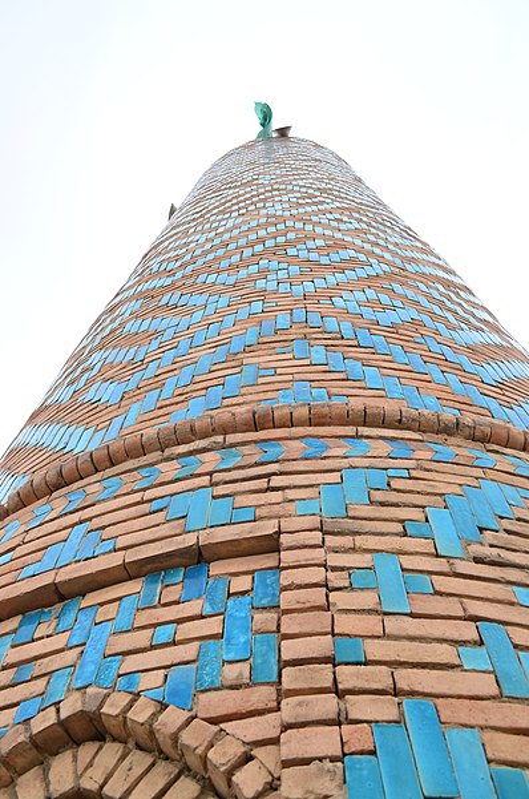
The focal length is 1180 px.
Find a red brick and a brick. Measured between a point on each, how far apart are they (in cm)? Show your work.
Red brick: pixel (310, 745), depth: about 225.9 cm
Brick: pixel (444, 684), depth: about 237.4 cm
Offset in the image plane: about 28.8 cm
Depth offset = 237.4 - 225.9 = 11.5 cm
Distance = sqrt(offset in the image plane^2 + depth offset^2) = sqrt(28.8^2 + 11.5^2) = 31.0 cm
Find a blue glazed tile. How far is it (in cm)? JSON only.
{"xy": [429, 749], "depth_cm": 223.0}
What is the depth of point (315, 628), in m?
2.52
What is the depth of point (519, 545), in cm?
287.9
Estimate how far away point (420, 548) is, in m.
2.78
